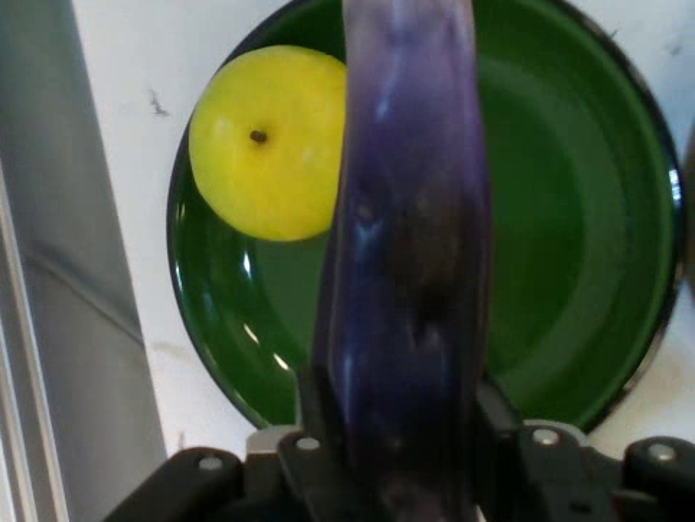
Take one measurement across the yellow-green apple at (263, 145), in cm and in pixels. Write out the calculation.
Actual size ≈ 8.0 cm
Opposite edges: (253, 237), (275, 46)
Size in pixels = √((275 − 253)² + (237 − 46)²) = 192 px
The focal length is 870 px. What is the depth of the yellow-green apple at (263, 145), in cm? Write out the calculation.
Distance from the camera = focal length × actual size / size in pixels = 870 × 8.0 / 192 = 36.2 cm
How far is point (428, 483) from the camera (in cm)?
16.0
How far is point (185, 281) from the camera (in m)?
0.42
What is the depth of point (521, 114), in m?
0.37
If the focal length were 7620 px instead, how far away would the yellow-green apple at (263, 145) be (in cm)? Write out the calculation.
Distance from the camera = focal length × actual size / size in pixels = 7620 × 8.0 / 192 = 317.5 cm
